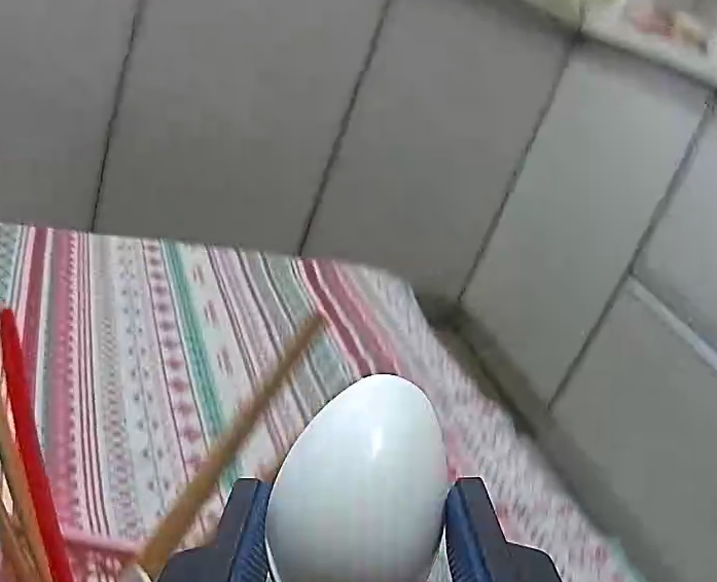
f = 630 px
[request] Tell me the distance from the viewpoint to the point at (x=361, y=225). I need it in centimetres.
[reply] 127.0
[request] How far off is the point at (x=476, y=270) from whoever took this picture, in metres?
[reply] 1.417
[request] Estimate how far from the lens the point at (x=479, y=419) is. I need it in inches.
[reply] 24.1
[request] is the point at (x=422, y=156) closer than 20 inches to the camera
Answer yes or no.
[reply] No
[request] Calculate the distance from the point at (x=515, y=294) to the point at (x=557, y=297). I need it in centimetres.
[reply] 12.8
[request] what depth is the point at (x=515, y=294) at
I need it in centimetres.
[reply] 128.7
